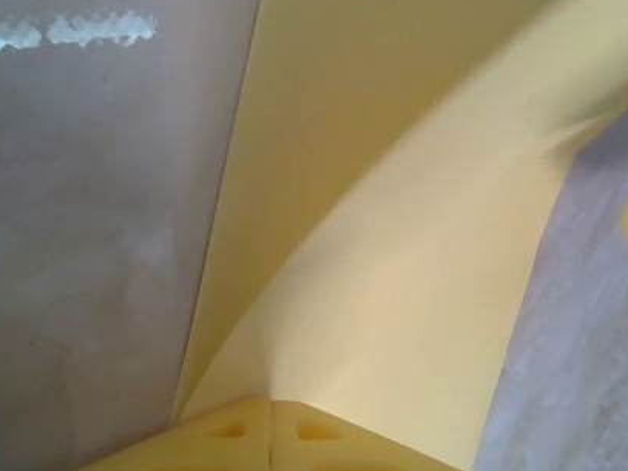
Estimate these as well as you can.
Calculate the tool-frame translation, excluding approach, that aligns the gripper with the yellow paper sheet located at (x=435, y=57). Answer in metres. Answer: right by 0.026 metres / up by 0.051 metres
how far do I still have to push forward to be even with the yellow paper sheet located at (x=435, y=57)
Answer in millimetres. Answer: approximately 28 millimetres
